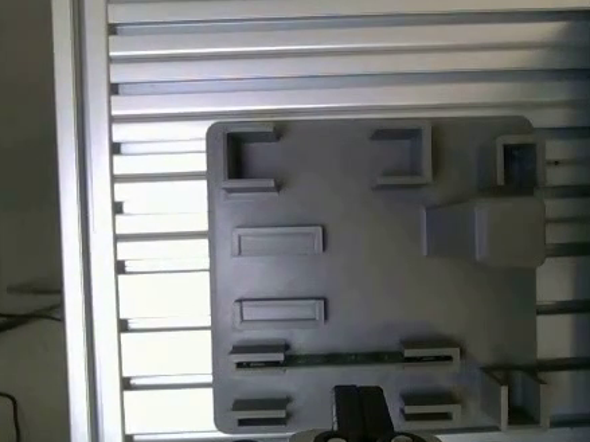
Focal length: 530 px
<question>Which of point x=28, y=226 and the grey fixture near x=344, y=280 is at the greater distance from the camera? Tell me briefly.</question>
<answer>Of point x=28, y=226 and the grey fixture near x=344, y=280, the camera is farther from point x=28, y=226.</answer>
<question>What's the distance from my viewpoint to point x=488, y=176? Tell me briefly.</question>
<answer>The distance from the camera to point x=488, y=176 is 32.7 cm.</answer>
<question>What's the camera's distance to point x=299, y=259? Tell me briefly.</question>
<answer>Seen from the camera, point x=299, y=259 lies at a depth of 34.8 cm.</answer>
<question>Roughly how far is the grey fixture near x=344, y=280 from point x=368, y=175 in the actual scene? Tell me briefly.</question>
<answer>As the crow flies, the grey fixture near x=344, y=280 to point x=368, y=175 is 7.1 cm.</answer>
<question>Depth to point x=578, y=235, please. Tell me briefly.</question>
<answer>The camera sees point x=578, y=235 at a depth of 35.2 cm.</answer>
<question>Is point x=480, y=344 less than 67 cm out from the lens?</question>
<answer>Yes</answer>
